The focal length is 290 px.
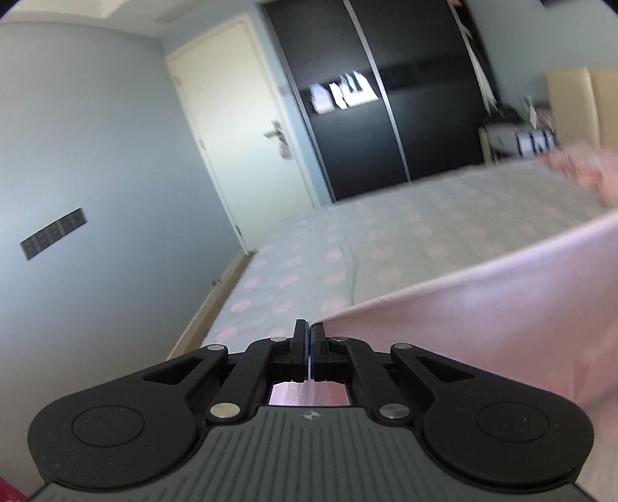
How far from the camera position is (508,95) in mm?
1771

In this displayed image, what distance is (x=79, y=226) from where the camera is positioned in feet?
3.654

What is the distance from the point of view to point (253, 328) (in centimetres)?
79.6

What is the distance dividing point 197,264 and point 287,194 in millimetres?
1019

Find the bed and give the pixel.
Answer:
(386, 239)

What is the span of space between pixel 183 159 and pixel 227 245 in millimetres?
878

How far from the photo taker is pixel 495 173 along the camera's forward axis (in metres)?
1.245

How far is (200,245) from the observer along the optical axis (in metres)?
2.169

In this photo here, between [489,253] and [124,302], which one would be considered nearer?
[489,253]

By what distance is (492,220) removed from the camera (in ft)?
2.835

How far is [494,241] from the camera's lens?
2.463 ft

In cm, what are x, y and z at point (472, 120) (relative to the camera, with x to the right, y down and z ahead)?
(141.6, -120.7, 204.0)

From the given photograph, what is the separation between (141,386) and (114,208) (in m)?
1.752

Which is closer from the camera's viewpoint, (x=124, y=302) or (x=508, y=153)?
(x=124, y=302)

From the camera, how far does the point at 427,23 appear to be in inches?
67.48

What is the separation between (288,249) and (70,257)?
1.089 meters

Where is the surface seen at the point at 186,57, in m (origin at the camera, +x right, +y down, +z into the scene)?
(-1.171, -1.875, 2.031)

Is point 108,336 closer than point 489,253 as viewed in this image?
No
